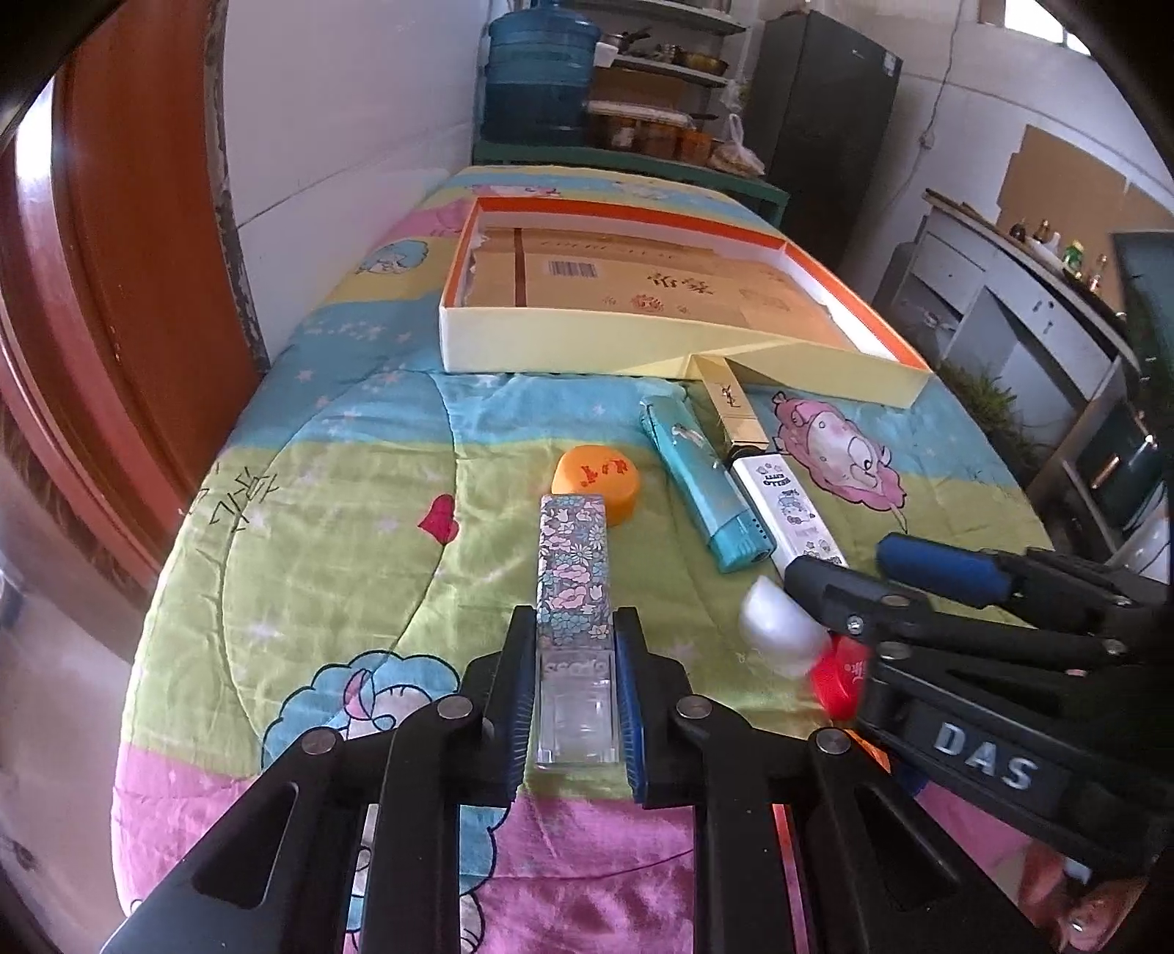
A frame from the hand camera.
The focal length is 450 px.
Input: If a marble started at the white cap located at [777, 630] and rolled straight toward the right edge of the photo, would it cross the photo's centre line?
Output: no
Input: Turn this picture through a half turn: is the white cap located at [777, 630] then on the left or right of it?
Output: left
